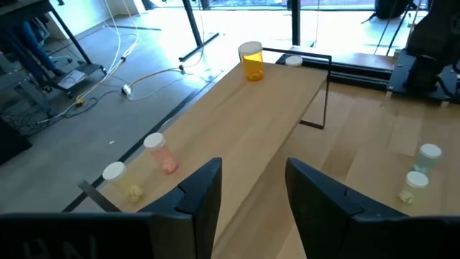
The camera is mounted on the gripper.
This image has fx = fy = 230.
Swiping on a touchscreen showing this image from the pink bottle located at <155, 146> straight over to the yellowish bottle located at <249, 50>, would the swipe go left or right?
right
If the white cap located at <415, 178> is handed over to where the pink bottle located at <155, 146> sits, which way does it travel in the image, left or right?
left
Someone sees this photo directly on a screen. Which half, right or left, should they look at to find the white cap located at <415, 178>?
right
